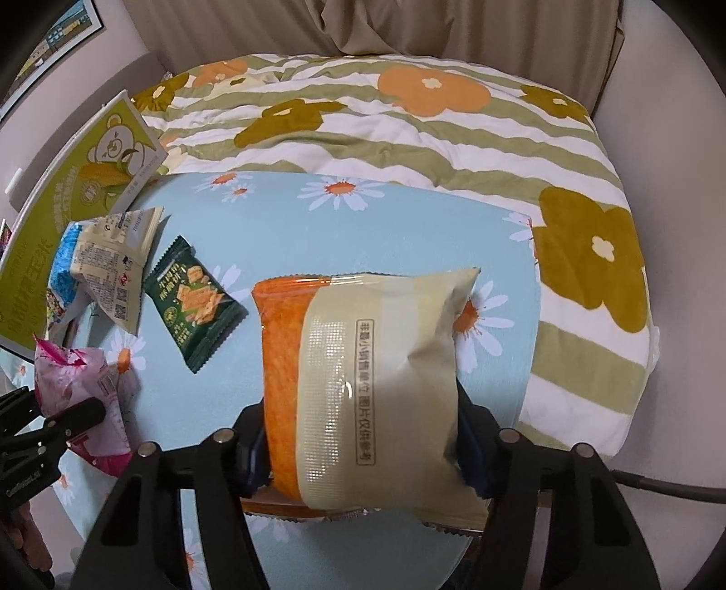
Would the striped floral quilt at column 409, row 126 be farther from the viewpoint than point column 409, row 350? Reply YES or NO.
YES
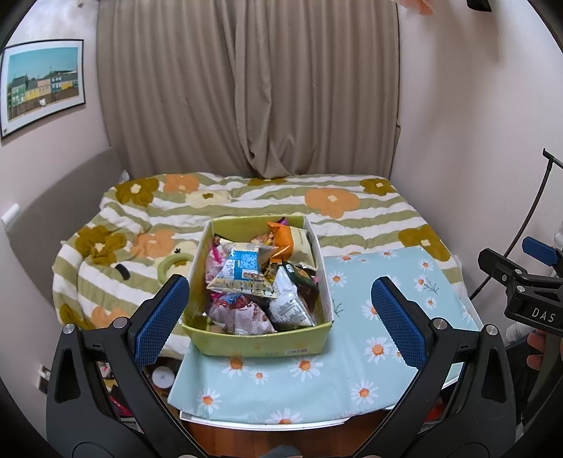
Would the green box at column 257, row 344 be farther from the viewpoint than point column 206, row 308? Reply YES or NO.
NO
